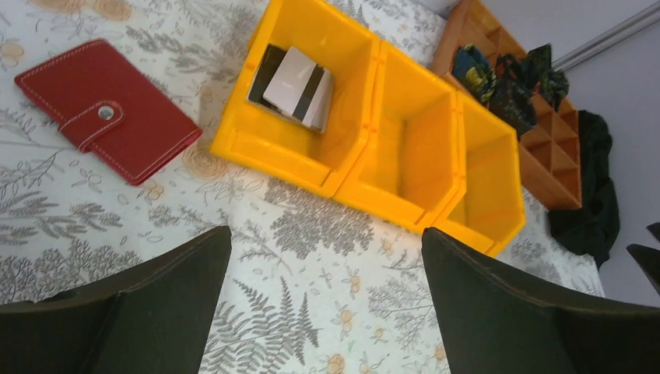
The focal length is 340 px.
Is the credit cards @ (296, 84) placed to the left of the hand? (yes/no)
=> yes
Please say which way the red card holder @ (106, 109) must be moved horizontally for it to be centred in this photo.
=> right
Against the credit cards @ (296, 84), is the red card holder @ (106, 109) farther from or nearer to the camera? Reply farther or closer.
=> closer
